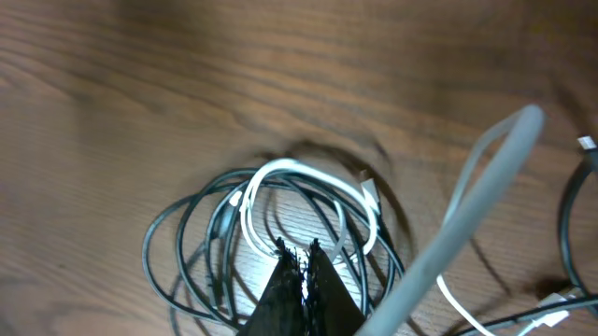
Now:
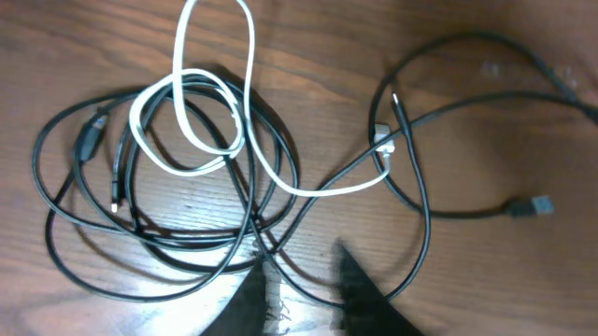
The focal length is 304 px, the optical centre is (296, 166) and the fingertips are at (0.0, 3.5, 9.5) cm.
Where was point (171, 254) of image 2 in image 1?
out of view
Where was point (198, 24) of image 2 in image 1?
[333, 83]
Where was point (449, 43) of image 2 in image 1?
out of view
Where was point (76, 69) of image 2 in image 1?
[209, 132]
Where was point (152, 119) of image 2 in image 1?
[279, 188]
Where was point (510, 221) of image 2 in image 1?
out of view
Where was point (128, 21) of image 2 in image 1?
[260, 82]
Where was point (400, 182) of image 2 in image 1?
out of view
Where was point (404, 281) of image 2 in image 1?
out of view
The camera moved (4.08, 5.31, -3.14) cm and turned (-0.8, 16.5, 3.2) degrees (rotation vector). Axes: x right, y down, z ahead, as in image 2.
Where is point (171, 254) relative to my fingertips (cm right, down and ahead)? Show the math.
In image 1: out of view, so can't triangulate
Depth by eye ≈ 25.3 cm
Right of the camera = (x − centre x) × depth ÷ focal length = (171 − 296) × 25.3 ÷ 304 = -10.4 cm
Down from the camera = (y − centre y) × depth ÷ focal length = (254 − 166) × 25.3 ÷ 304 = 7.3 cm
From the fingertips = (right, down, depth) − fingertips = (-10.4, 7.3, 25.3) − (0.0, 3.5, 9.5) = (-10.4, 3.8, 15.8) cm
Between the fingers? no
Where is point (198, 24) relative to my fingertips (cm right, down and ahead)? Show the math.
In image 1: (333, 83)
Lens distortion: small
With the camera's turn undone = (333, 83) rotated by (0.8, -16.5, -3.2) degrees = (240, 78)
Parallax in y = 78 − 24 = 54 px
Pixels from centre = 78 − 166 = -88 px
Depth = (focal length × move down − pixels from centre × move ahead) ÷ parallax = (304 × 5.31 − (-88) × (-3.14)) ÷ 54 = (1614.24 − 276.32) ÷ 54 = 1337.92 ÷ 54 = 24.8 cm
Right of the camera = (x − centre x) × depth ÷ focal length = (198 − 296) × 24.8 ÷ 304 = -8.0 cm
Down from the camera = (y − centre y) × depth ÷ focal length = (24 − 166) × 24.8 ÷ 304 = -11.6 cm
From the fingertips = (right, down, depth) − fingertips = (-8.0, -11.6, 24.8) − (0.0, 3.5, 9.5) = (-8.0, -15.1, 15.3) cm
Between the fingers? no
